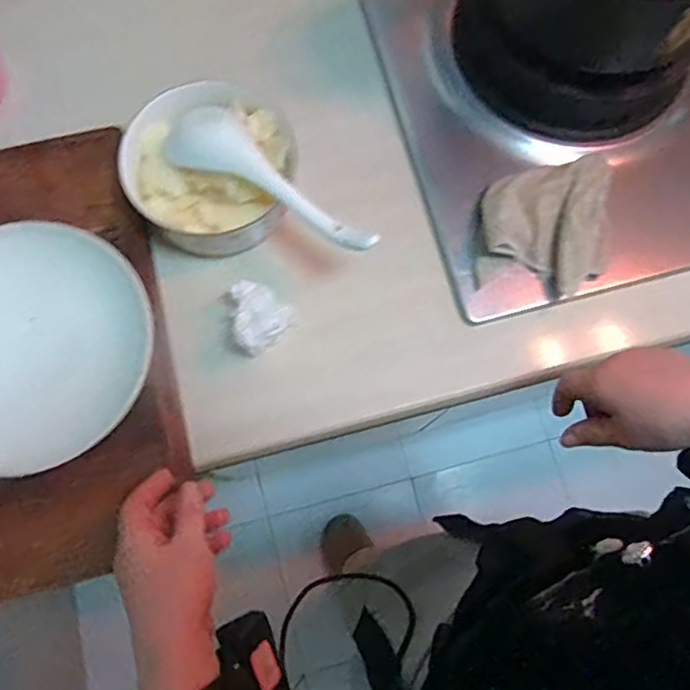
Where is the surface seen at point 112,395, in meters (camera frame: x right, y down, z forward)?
(-0.185, 0.040, 0.502)

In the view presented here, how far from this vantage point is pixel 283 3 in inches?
26.13

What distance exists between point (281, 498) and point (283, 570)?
0.452 feet

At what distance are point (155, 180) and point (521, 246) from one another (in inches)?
13.06

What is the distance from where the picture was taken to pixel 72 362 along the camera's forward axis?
0.511m

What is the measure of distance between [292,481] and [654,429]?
36.93 inches

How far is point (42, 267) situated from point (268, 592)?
89.9cm

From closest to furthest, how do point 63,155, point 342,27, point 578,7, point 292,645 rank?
1. point 578,7
2. point 63,155
3. point 342,27
4. point 292,645

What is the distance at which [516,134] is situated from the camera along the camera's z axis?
24.22 inches

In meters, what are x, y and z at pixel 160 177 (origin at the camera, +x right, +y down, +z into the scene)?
(-0.161, -0.146, 0.550)

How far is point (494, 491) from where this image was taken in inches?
49.60

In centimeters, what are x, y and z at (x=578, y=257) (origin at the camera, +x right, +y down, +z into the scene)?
(20.7, -7.8, 56.2)

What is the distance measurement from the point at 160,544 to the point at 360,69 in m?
0.496

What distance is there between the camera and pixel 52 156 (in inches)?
23.33

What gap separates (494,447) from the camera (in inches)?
48.85

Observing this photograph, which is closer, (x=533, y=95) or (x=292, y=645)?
(x=533, y=95)

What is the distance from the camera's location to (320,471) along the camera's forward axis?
128.7 centimetres

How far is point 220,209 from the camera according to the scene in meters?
0.555

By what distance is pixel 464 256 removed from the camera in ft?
1.927

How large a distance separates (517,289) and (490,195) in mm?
89

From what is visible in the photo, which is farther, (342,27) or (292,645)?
(292,645)

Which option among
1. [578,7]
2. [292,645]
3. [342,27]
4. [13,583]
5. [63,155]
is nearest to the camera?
[578,7]

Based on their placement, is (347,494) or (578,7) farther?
(347,494)
